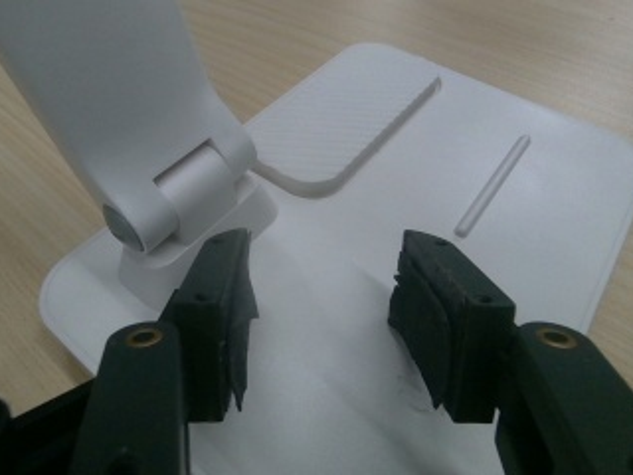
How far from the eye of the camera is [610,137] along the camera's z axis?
0.160m

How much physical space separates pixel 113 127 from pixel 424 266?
2.71 inches

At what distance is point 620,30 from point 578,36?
2.5cm

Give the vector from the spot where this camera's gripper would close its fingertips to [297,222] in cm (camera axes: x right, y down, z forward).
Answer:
(-0.6, -1.1, 1.5)

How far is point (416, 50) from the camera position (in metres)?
0.225

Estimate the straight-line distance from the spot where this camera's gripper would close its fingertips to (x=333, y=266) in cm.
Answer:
0.8

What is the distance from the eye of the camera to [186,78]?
3.76 inches

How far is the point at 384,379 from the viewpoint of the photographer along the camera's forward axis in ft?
0.333

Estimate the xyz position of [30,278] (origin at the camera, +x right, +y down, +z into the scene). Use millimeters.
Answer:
(-92, 13, 131)

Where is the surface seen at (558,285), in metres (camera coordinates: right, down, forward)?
(0.065, 0.013, 0.120)

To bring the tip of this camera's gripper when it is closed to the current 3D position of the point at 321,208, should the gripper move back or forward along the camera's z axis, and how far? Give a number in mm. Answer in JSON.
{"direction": "forward", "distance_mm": 19}

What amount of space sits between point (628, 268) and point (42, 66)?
0.547 ft

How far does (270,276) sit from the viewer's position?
0.117 m

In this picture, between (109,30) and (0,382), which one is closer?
(109,30)

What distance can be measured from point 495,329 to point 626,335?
8.4 cm

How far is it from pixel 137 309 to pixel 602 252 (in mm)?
130

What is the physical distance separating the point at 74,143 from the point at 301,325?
66 millimetres

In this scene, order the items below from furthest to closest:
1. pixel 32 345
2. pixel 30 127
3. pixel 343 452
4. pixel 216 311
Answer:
pixel 30 127 > pixel 32 345 > pixel 343 452 > pixel 216 311

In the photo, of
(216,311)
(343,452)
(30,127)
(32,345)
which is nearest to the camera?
(216,311)

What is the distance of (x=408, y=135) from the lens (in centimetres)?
15.4

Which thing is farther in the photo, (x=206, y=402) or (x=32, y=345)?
(x=32, y=345)

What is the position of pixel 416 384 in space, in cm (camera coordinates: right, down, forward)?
(2.3, 3.4, 10.1)

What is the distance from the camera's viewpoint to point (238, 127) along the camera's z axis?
0.106 m

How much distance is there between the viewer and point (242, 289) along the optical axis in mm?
82

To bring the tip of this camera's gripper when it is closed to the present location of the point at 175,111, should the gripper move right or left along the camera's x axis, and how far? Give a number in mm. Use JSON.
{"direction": "left", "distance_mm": 33}

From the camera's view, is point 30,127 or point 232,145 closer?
point 232,145

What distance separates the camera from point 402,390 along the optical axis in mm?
100
